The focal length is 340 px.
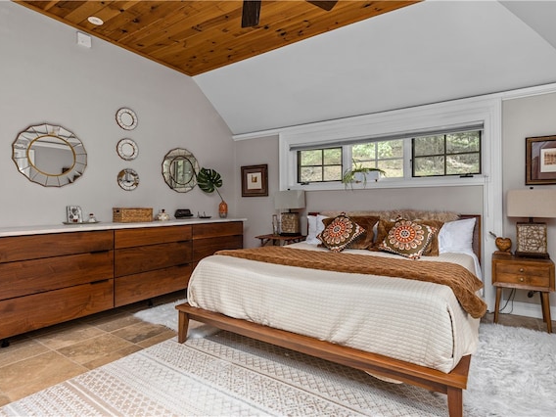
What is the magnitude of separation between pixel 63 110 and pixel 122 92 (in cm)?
70

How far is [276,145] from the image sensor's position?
4922 millimetres

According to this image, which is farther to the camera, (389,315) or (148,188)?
(148,188)

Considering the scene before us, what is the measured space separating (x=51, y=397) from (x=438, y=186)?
3.70 meters

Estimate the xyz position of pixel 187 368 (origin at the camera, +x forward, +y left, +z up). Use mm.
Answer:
(2300, 600, -1066)

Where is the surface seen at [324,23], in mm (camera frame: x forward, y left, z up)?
(3229, -444, 1752)

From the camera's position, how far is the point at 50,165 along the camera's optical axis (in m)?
3.30

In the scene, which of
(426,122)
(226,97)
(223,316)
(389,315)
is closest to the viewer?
(389,315)

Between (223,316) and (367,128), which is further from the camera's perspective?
(367,128)

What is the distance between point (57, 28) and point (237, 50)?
174cm

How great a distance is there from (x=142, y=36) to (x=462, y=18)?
307cm

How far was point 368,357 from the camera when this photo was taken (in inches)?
72.3

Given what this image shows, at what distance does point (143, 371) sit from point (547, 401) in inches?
94.2

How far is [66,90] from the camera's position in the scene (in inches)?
135

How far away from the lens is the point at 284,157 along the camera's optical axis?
483 cm

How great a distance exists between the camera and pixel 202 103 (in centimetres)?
483

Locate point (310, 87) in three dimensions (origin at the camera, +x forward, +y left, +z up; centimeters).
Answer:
(403, -39, 143)

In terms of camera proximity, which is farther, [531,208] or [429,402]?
[531,208]

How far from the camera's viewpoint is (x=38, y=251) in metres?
2.78

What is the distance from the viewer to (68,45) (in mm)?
3447

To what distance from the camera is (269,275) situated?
7.62ft

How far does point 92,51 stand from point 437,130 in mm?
3741

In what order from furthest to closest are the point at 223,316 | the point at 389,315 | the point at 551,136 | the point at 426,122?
1. the point at 426,122
2. the point at 551,136
3. the point at 223,316
4. the point at 389,315
